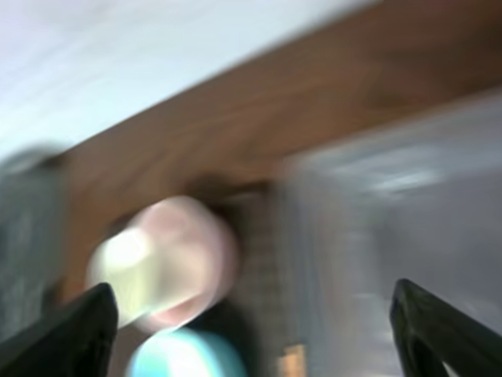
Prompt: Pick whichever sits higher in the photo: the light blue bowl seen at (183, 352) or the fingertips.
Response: the fingertips

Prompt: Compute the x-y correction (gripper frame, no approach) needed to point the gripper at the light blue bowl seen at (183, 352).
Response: left 5.9 centimeters; down 19.7 centimeters

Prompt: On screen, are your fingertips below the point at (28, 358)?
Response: no

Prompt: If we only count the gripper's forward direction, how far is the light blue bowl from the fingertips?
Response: ~14.8 centimeters

